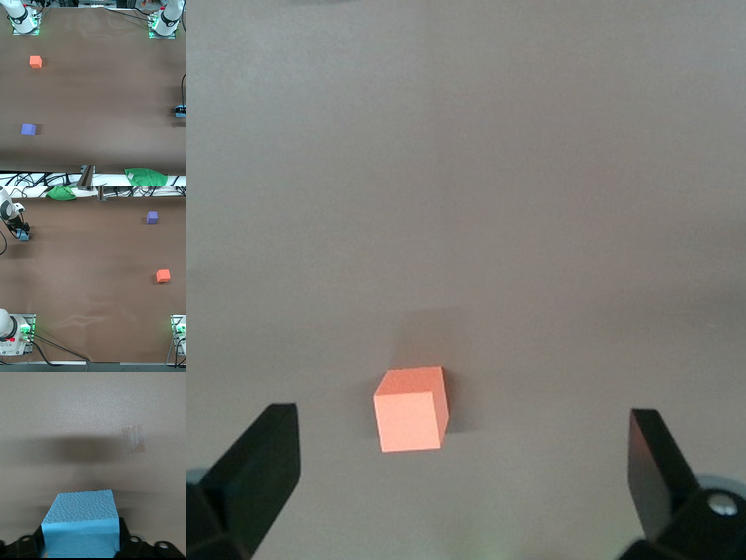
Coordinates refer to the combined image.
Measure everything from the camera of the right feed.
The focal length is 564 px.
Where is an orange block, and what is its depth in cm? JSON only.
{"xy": [411, 409], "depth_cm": 55.4}
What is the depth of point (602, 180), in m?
0.569
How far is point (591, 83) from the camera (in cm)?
55.0
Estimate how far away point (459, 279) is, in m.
0.593
